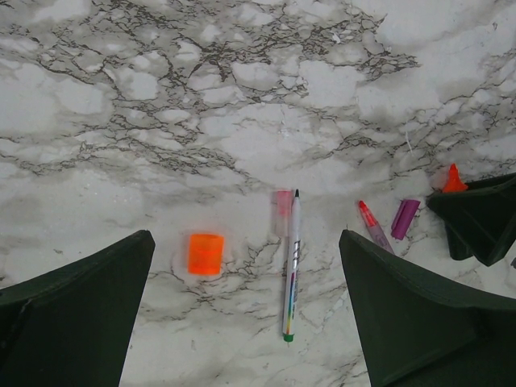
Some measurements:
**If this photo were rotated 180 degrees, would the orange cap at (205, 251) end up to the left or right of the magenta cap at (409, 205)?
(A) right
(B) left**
A

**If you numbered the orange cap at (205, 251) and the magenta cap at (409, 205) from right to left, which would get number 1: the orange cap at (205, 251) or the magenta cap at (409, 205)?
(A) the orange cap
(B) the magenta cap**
B

